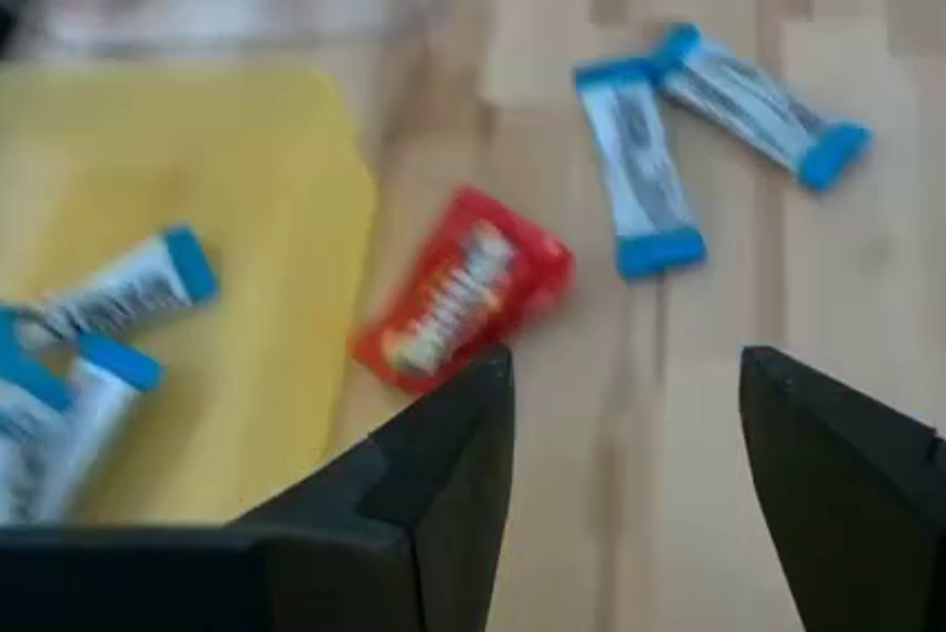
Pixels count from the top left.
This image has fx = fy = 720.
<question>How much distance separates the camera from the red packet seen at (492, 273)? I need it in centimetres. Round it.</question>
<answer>27 cm</answer>
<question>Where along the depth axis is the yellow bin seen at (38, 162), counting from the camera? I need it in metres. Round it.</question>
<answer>0.32 m</answer>
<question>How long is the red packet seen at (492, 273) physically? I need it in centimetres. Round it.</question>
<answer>8 cm</answer>
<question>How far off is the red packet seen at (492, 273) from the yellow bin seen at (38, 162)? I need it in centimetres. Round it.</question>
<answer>23 cm</answer>
